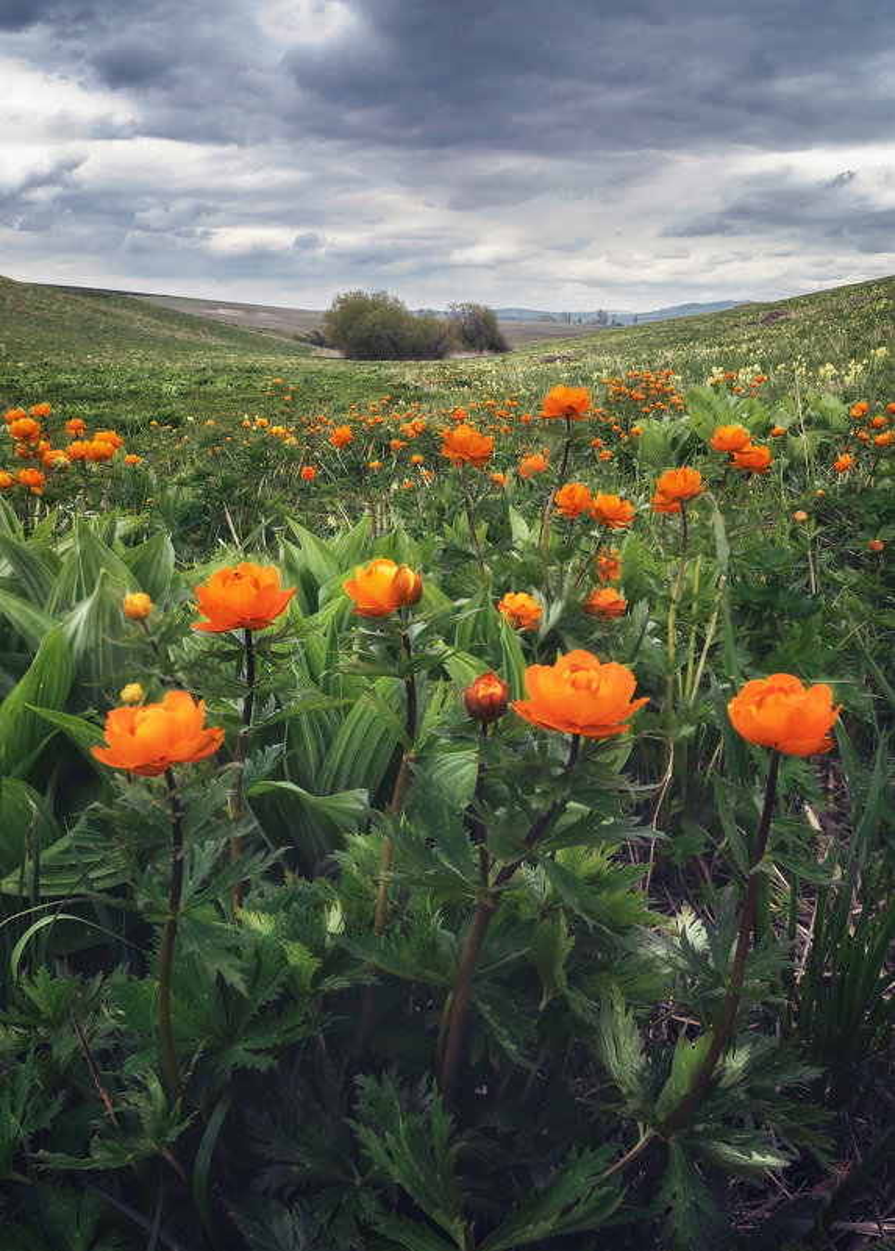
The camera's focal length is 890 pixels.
The flower stem at (x=389, y=845) to the orange globeflower at (x=158, y=736), how far?
19.3 cm
Need to know how long the orange globeflower at (x=158, y=736) is before moving on.
4.9 cm
Depth to the orange globeflower at (x=158, y=736), please.
33.2 cm
